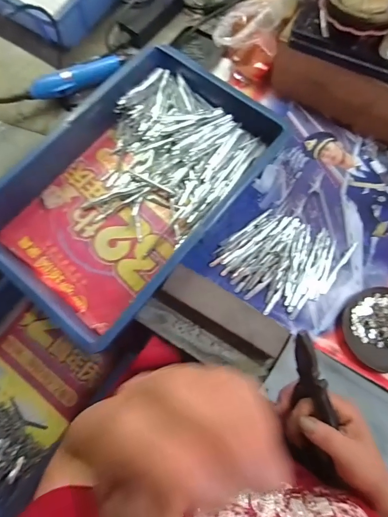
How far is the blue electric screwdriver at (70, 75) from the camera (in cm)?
60.9
